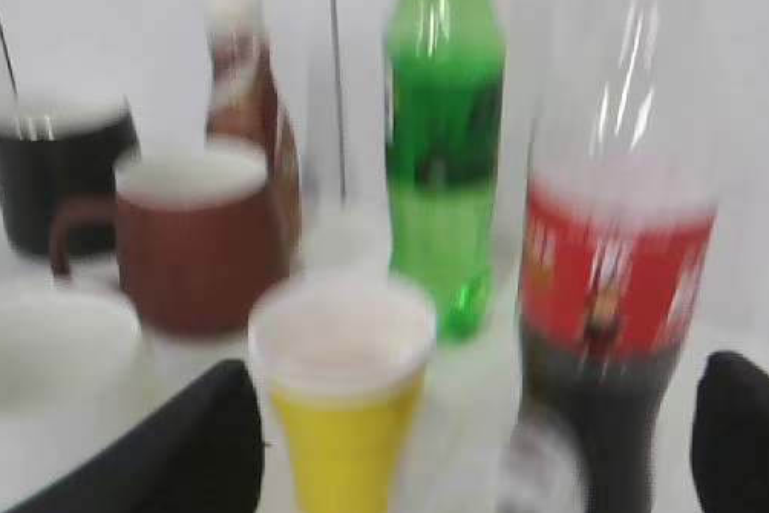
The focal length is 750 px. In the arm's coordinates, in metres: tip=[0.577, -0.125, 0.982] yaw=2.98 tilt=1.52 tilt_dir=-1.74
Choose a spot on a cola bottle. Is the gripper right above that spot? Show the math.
Cola bottle: at (624, 186)
Where the gripper would land: below the picture
Offset right in the picture ≈ 0.050 m
Offset up in the picture ≈ 0.133 m
Picture right, in the arm's axes = (cos(yaw), sin(yaw)) = (cos(2.98), sin(2.98)) = (-0.987, 0.161)
Picture up, in the arm's axes = (-sin(yaw), cos(yaw)) = (-0.161, -0.987)
Move = offset right * picture right + offset up * picture up = 0.050 * (-0.987, 0.161) + 0.133 * (-0.161, -0.987) = (-0.071, -0.123) m
Target = tip + move = (0.577, -0.125) + (-0.071, -0.123) = (0.506, -0.248) m
Distance to move = sqrt((-0.071)^2 + (-0.123)^2) = 0.142 m
Lined up (within 0.02 m)? 0.142 >= 0.02, so no
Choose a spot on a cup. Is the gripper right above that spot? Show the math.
Cup: at (334, 397)
Where the gripper would land: below the picture
Offset right in the picture ≈ -0.057 m
Offset up in the picture ≈ 0.155 m
Picture right, in the arm's axes = (cos(yaw), sin(yaw)) = (cos(2.98), sin(2.98)) = (-0.987, 0.161)
Picture up, in the arm's axes = (-sin(yaw), cos(yaw)) = (-0.161, -0.987)
Move = offset right * picture right + offset up * picture up = -0.057 * (-0.987, 0.161) + 0.155 * (-0.161, -0.987) = (0.031, -0.162) m
Target = tip + move = (0.577, -0.125) + (0.031, -0.162) = (0.608, -0.287) m
Distance to move = sqrt(0.031^2 + (-0.162)^2) = 0.165 m
Lined up (within 0.02 m)? 0.165 >= 0.02, so no
